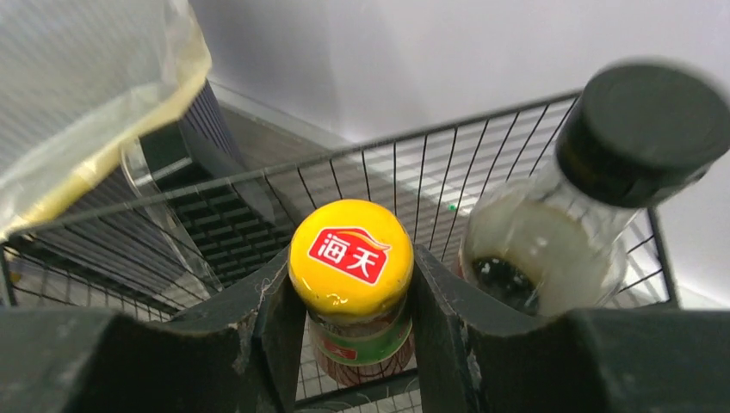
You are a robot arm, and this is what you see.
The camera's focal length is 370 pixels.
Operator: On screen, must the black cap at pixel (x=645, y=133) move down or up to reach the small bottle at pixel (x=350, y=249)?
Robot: Down
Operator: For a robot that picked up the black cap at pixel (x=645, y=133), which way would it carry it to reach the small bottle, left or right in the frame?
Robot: Left
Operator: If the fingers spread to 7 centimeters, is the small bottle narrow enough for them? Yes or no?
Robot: Yes
